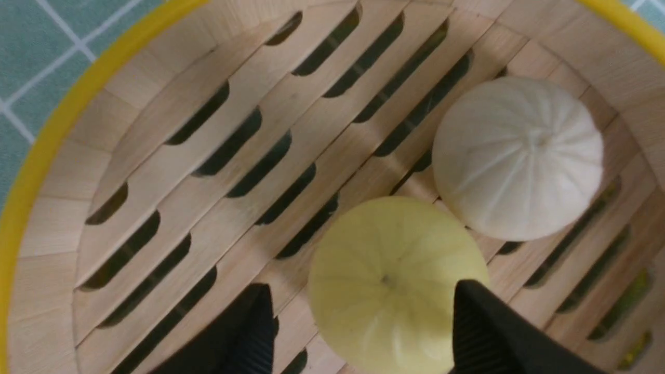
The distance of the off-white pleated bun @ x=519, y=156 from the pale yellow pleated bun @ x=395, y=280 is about 5.1 centimetres.
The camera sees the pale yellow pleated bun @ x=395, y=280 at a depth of 13.3 centimetres.
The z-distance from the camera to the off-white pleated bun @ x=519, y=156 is 13.7 centimetres.
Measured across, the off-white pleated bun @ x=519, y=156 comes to 5.1 centimetres.
